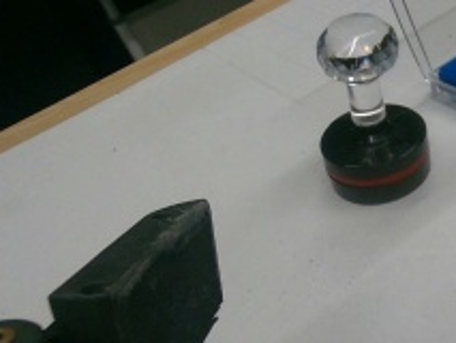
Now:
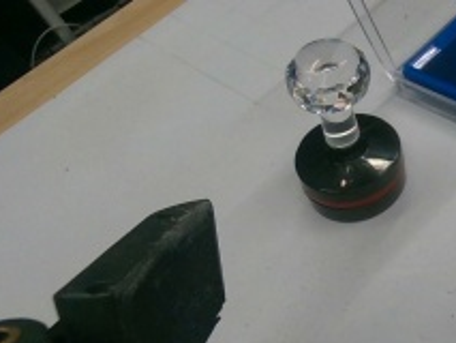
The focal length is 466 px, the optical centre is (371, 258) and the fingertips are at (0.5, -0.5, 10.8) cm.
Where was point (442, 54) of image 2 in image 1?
out of view
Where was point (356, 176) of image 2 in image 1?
[379, 156]
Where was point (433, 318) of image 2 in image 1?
[441, 298]
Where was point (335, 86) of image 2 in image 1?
[362, 56]
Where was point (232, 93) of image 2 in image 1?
[275, 93]
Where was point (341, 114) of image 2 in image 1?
[367, 91]
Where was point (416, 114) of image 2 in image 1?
[449, 115]
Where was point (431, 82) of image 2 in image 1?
out of view
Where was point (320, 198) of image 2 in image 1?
[341, 175]
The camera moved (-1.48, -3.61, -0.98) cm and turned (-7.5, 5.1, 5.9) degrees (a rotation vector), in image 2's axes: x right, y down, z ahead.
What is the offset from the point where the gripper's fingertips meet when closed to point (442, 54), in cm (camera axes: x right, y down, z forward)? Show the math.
Same point in image 1: out of view, so can't triangulate
Estimated depth: about 25.9 cm
Right of the camera = (x - centre x) * depth / focal length = (442 - 371) * 25.9 / 466 = 3.9 cm
Down from the camera = (y - centre y) * depth / focal length = (54 - 258) * 25.9 / 466 = -11.3 cm
Offset = (right, down, depth) - fingertips = (3.9, -11.3, 25.9) - (0.5, -0.5, 10.8) = (3.4, -10.8, 15.1) cm
Between the fingers? no
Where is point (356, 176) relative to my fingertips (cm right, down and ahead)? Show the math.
Same point in image 1: (379, 156)
Lens distortion: small
With the camera's turn undone = (379, 156) rotated by (7.5, -5.1, -5.9) degrees = (323, 91)
Parallax in y = 91 - 176 = -85 px
Pixels from centre = 91 - 258 = -167 px
Depth = (focal length * move down - pixels from centre * move ahead) / parallax = (466 * (-3.61) - (-167) * (-0.98)) / (-85) = (-1682.26 - 163.66) / (-85) = -1845.92 / (-85) = 21.7 cm
Right of the camera = (x - centre x) * depth / focal length = (356 - 371) * 21.7 / 466 = -0.7 cm
Down from the camera = (y - centre y) * depth / focal length = (176 - 258) * 21.7 / 466 = -3.8 cm
Offset = (right, down, depth) - fingertips = (-0.7, -3.8, 21.7) - (0.5, -0.5, 10.8) = (-1.2, -3.3, 10.9) cm
Between the fingers? no
